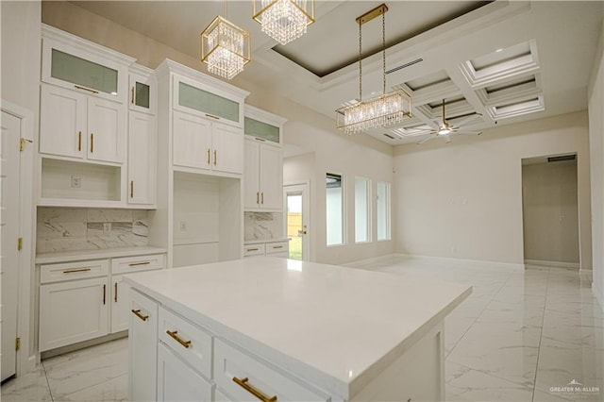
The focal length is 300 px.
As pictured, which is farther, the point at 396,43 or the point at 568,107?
the point at 568,107

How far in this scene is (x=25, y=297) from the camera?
90.3 inches

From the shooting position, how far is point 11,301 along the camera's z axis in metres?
2.19

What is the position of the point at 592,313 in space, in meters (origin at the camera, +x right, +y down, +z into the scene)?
(3.58, 1.39, 3.67)

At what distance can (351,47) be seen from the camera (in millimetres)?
4145

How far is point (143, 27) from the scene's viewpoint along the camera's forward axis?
348cm

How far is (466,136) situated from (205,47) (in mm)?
6933

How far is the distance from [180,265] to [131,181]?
1.25 meters

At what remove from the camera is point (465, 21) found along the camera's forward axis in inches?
135

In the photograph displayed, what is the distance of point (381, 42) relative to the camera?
158 inches

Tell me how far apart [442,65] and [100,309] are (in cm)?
508

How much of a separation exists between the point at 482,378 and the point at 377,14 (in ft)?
12.1

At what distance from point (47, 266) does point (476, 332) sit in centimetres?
412

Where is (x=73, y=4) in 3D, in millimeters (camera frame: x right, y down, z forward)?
(-2377, -2044, 3086)

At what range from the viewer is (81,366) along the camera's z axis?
2.44 meters

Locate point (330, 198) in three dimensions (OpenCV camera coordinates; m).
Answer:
(0.69, -0.06, 7.11)

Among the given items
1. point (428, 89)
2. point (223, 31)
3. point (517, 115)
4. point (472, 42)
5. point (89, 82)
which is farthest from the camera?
point (517, 115)

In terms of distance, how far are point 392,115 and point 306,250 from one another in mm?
3399

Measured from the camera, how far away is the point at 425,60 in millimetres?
4137

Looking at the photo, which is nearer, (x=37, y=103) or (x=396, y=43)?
(x=37, y=103)

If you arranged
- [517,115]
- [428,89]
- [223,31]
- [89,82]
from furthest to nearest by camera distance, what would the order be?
[517,115]
[428,89]
[89,82]
[223,31]

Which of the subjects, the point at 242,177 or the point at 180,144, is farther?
the point at 242,177

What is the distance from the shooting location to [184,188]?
12.7 ft
